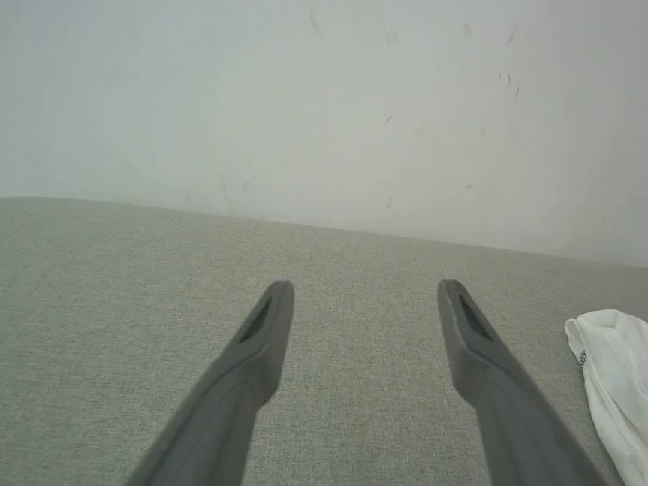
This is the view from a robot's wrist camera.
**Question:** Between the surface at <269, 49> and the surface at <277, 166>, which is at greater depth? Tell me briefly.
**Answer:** Looks like the surface at <277, 166>.

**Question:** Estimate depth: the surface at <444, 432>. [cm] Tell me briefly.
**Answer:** 22.1 centimetres.

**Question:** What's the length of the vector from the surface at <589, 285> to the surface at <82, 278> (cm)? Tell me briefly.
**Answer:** About 50.1 centimetres apart.

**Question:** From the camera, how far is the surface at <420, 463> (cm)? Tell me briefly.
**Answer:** Close to 20.5 centimetres.

